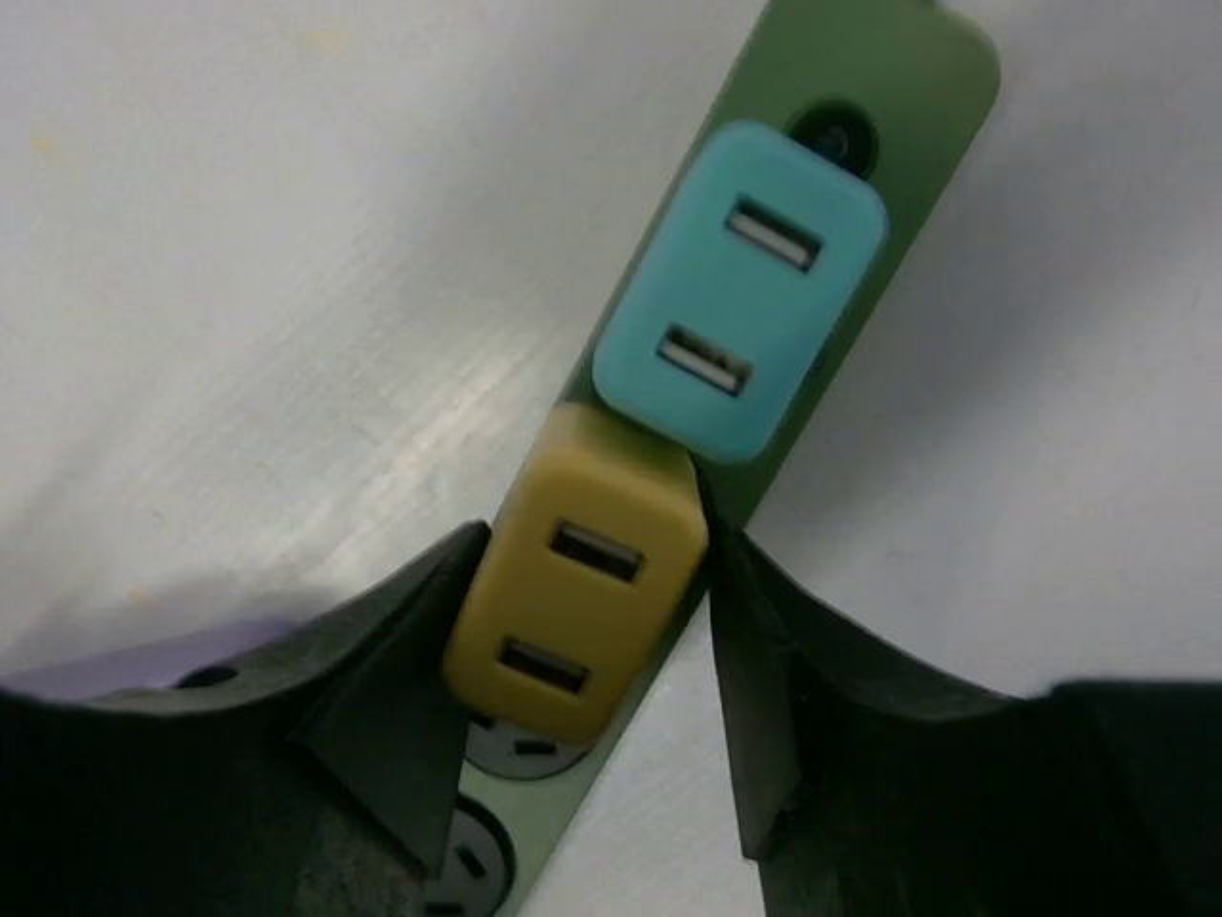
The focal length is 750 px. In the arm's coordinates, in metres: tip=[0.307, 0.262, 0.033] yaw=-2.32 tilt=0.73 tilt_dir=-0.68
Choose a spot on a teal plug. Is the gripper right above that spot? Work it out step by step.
Teal plug: pixel (743, 287)
Where the gripper would land: (599, 547)
Gap right in the image ~ 0.024 m
Gap up in the image ~ 0.048 m
Image right, in the arm's axes = (cos(yaw), sin(yaw)) = (cos(-2.32), sin(-2.32)) = (-0.681, -0.732)
Image up, in the arm's axes = (-sin(yaw), cos(yaw)) = (0.732, -0.681)
Move = gap right * image right + gap up * image up = 0.024 * (-0.681, -0.732) + 0.048 * (0.732, -0.681) = (0.019, -0.050) m
New position = tip + move = (0.307, 0.262) + (0.019, -0.050) = (0.326, 0.212) m
Length of the move = sqrt(0.019**2 + (-0.050)**2) = 0.053 m
Lined up (within 0.02 m)? 0.053 >= 0.02, so no
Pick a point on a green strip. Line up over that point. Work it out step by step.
Green strip: pixel (898, 79)
Where the gripper would land: (599, 547)
Gap right in the image ~ 0.055 m
Gap up in the image ~ 0.088 m
Image right, in the arm's axes = (cos(yaw), sin(yaw)) = (cos(-2.32), sin(-2.32)) = (-0.681, -0.732)
Image up, in the arm's axes = (-sin(yaw), cos(yaw)) = (0.732, -0.681)
Move = gap right * image right + gap up * image up = 0.055 * (-0.681, -0.732) + 0.088 * (0.732, -0.681) = (0.027, -0.100) m
New position = tip + move = (0.307, 0.262) + (0.027, -0.100) = (0.334, 0.162) m
Length of the move = sqrt(0.027**2 + (-0.100)**2) = 0.104 m
Lined up already (within 0.02 m)? 0.104 >= 0.02, so no
